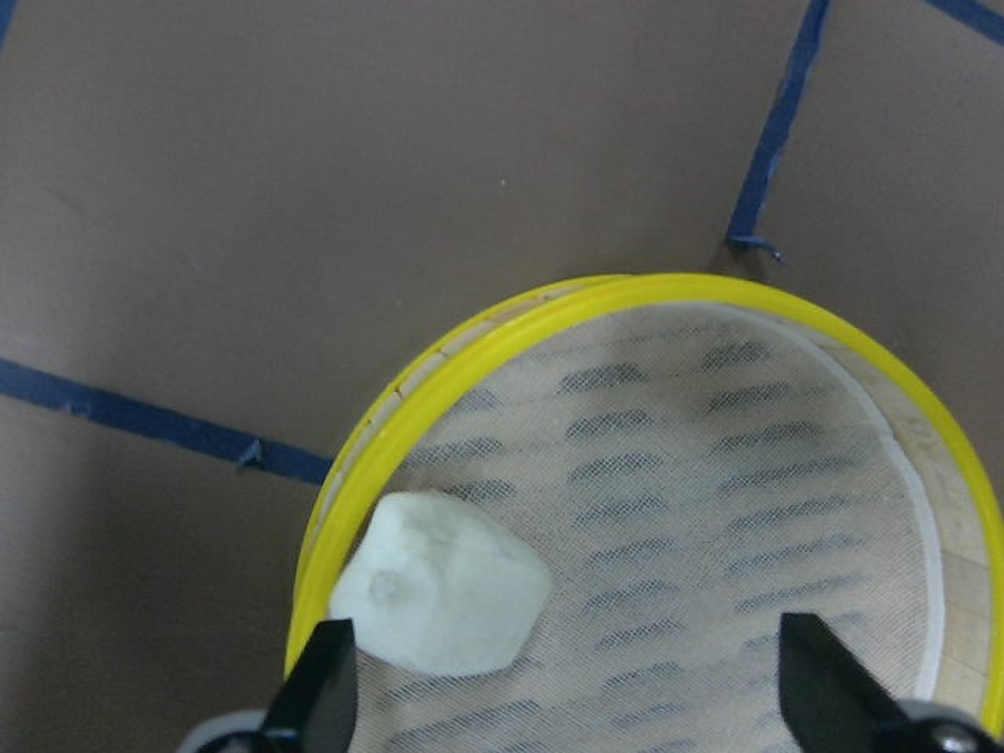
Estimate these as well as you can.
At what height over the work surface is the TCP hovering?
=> 0.09 m
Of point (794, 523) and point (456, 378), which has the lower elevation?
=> Point (794, 523)
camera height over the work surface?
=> 0.24 m
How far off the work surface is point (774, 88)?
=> 0.00 m
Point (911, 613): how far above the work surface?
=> 0.03 m
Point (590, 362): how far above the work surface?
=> 0.03 m
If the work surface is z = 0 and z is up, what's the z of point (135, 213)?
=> 0.00 m
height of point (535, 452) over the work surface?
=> 0.03 m
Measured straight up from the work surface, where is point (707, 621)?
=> 0.03 m
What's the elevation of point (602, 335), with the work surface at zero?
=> 0.03 m
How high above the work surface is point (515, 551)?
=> 0.03 m
